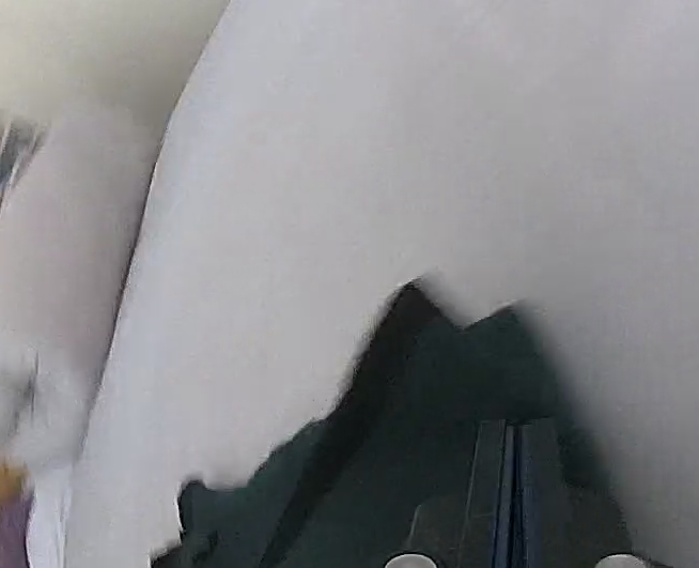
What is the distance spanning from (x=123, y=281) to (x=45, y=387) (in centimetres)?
24.2

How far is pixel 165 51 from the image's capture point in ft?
6.849

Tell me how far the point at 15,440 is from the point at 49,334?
39.0cm

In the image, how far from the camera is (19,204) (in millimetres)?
1134

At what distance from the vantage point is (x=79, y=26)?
1.989 meters

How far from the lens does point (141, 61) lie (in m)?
2.107

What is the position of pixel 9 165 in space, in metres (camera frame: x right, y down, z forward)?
(-0.729, -0.232, 1.233)

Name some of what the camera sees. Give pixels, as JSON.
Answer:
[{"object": "green garment", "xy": [424, 395]}]

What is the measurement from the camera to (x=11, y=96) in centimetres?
215.4

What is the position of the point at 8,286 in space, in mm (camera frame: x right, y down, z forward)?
(-598, 7, 1028)

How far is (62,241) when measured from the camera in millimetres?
1098

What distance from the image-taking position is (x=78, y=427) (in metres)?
1.073

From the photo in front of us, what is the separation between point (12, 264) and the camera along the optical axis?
1.054 metres
